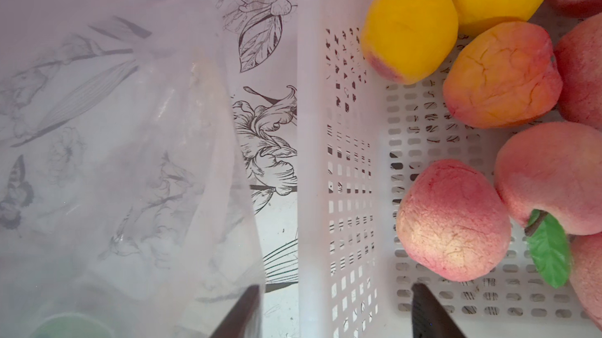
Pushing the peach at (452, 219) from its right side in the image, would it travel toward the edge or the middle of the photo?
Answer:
The middle
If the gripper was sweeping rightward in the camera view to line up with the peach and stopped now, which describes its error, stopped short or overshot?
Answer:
Stopped short
